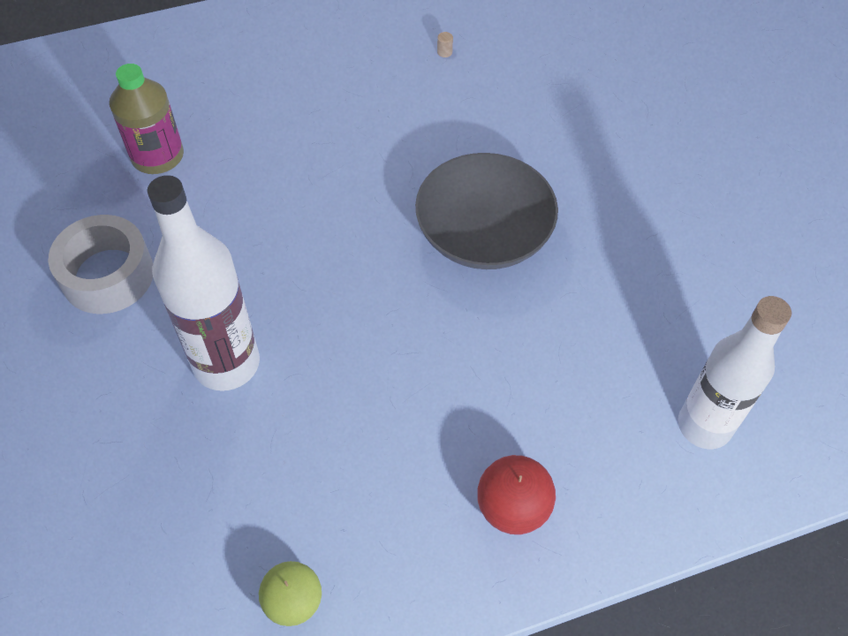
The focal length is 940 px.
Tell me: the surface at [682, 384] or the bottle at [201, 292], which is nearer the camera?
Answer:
The bottle at [201, 292]
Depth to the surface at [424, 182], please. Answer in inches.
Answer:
44.7 in
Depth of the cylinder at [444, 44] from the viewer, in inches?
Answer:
51.0 in
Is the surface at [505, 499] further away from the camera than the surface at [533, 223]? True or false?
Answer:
False
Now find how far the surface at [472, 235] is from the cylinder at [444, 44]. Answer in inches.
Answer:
12.4 in
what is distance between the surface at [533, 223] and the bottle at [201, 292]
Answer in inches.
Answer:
17.5 in
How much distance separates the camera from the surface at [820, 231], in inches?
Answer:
45.7 in
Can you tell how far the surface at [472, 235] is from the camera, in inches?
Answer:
45.2 in
